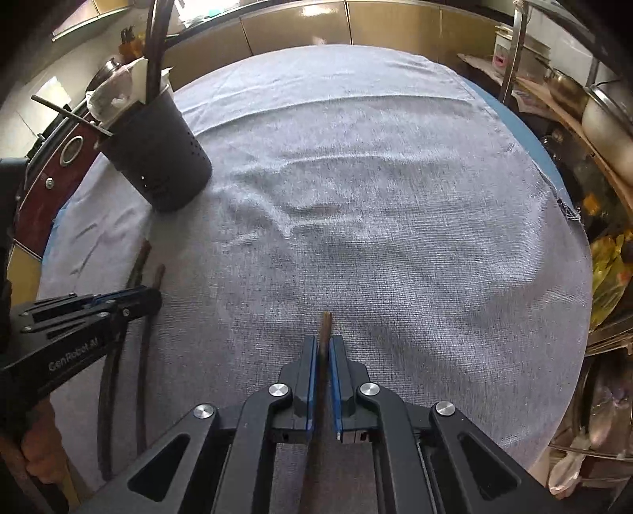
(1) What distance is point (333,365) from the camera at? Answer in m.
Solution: 0.099 meters
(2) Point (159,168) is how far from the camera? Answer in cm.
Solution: 15.2 centimeters
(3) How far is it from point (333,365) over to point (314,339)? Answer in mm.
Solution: 23 millimeters
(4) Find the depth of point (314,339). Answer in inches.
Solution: 4.7 inches
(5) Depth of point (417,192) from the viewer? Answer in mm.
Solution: 159 millimeters
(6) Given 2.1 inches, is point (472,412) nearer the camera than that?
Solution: nope
